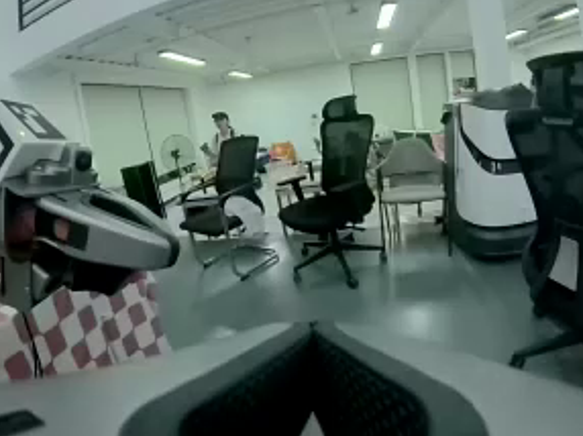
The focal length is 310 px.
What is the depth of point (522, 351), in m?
0.990
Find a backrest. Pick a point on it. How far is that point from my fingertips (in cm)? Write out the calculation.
Where the fingertips would meet: pixel (301, 319), depth ≈ 10.7 cm
Backrest: pixel (239, 155), depth ≈ 235.8 cm
Forward = object depth − fingertip depth = 235.8 − 10.7 = 225.1 cm
Right of the fingertips ≈ -63.0 cm
Down from the fingertips ≈ -20.1 cm
Total distance = √(forward² + right² + down²) = √(225.1² + (-63.0)² + (-20.1)²) = 234.6 cm
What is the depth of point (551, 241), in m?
0.843
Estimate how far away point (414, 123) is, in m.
5.301
